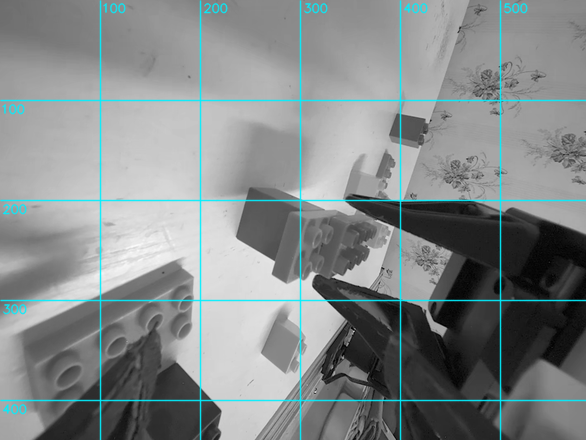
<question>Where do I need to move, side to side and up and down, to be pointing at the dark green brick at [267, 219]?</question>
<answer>0.3 cm to the left / 0.2 cm up</answer>
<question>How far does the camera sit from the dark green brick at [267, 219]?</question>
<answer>16.2 cm</answer>
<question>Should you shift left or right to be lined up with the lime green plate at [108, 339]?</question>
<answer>left</answer>
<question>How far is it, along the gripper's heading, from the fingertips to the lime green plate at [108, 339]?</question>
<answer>0.8 cm</answer>
